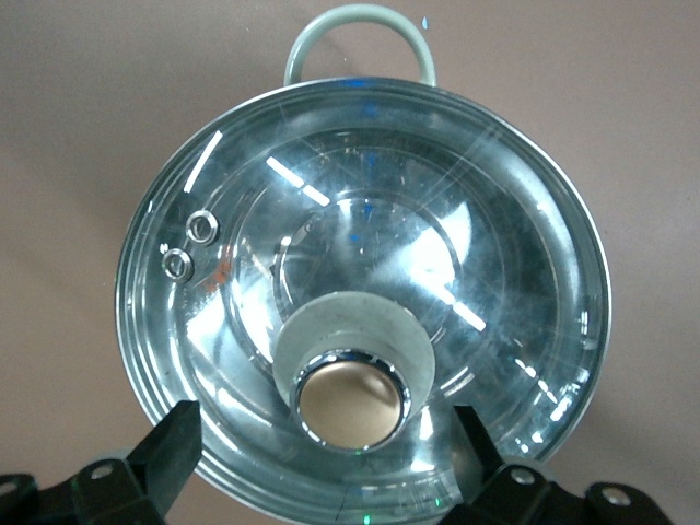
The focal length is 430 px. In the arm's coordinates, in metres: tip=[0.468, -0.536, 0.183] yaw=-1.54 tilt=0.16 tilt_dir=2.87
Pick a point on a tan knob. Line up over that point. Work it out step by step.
Tan knob: pixel (351, 397)
Where the gripper would land: (326, 427)
Offset right in the picture ≈ 0.011 m
Offset up in the picture ≈ 0.019 m
Picture right, in the arm's axes = (cos(yaw), sin(yaw)) = (cos(-1.54), sin(-1.54)) = (0.031, -1.000)
Picture up, in the arm's axes = (-sin(yaw), cos(yaw)) = (1.000, 0.031)
Move = offset right × picture right + offset up × picture up = 0.011 × (0.031, -1.000) + 0.019 × (1.000, 0.031) = (0.019, -0.010) m
New position = tip + move = (0.468, -0.536) + (0.019, -0.010) = (0.487, -0.546) m
Length of the move = √(0.019² + (-0.010)²) = 0.021 m
Lined up to begin with (within 0.02 m)? 0.021 ≥ 0.02, so no
